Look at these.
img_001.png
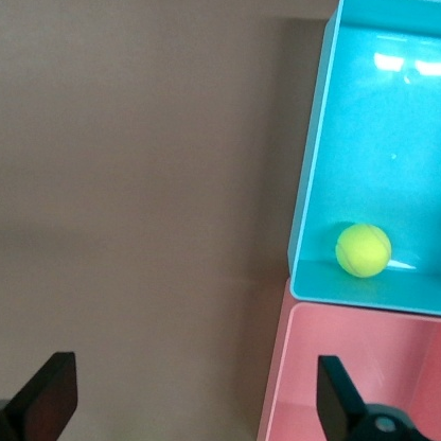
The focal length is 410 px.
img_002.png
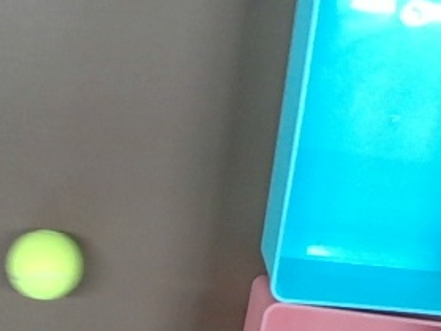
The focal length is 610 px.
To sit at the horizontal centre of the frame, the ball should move right.
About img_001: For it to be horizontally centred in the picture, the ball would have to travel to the left.
